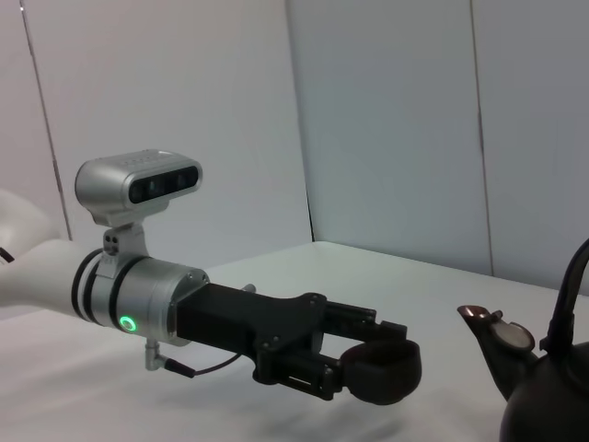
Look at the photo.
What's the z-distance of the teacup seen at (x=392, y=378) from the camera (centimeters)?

31.3 cm

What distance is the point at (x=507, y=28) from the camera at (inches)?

23.9 in

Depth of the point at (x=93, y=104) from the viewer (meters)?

0.802 m

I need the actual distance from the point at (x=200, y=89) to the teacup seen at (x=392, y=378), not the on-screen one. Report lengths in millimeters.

673 mm

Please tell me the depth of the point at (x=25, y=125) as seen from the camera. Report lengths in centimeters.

76.3 cm

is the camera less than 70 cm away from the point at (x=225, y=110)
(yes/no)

No

